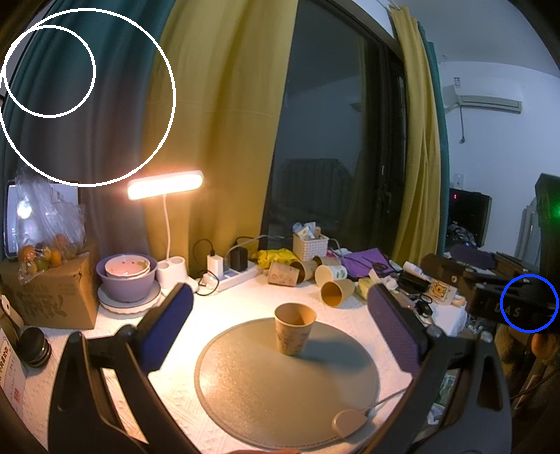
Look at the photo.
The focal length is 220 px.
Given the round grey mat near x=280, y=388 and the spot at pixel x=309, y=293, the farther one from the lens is the spot at pixel x=309, y=293.
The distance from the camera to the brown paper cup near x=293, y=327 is 317 mm.
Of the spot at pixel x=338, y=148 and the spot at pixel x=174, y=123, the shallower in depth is the spot at pixel x=174, y=123.
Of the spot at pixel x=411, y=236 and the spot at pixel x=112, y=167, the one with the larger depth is the spot at pixel x=411, y=236.
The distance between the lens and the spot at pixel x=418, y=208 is 1061 mm.
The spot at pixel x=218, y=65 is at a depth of 472 mm.
